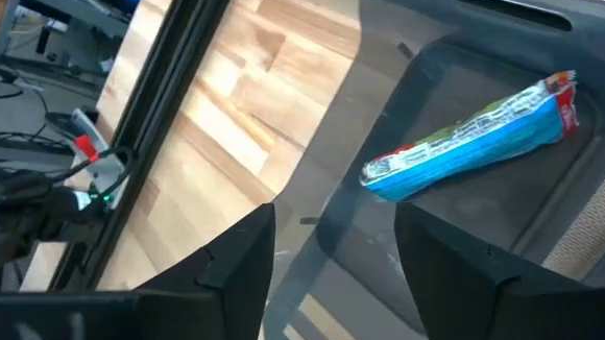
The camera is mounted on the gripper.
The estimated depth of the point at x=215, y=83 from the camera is 37 cm.
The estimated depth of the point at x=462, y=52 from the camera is 22 cm.
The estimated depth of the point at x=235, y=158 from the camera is 34 cm.
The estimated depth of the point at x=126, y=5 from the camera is 147 cm.
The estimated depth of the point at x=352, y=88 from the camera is 27 cm.
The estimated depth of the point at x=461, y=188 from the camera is 21 cm.
